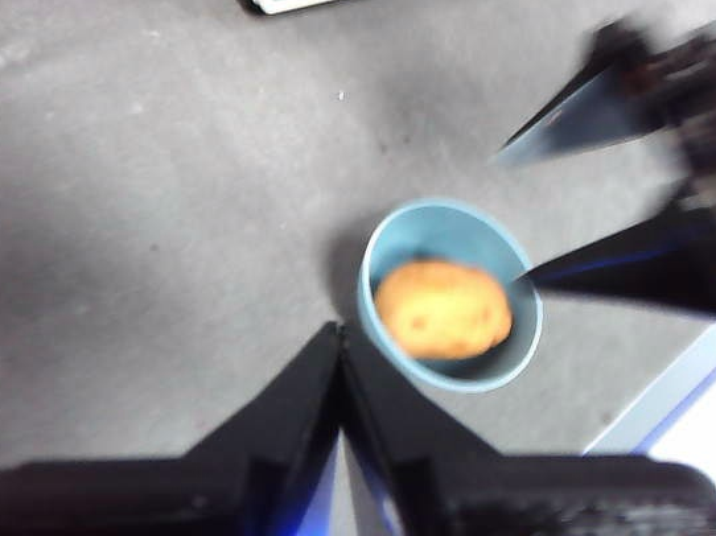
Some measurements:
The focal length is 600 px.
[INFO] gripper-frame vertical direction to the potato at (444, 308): Down.
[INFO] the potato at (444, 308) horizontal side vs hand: Right.
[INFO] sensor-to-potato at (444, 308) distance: 36cm.
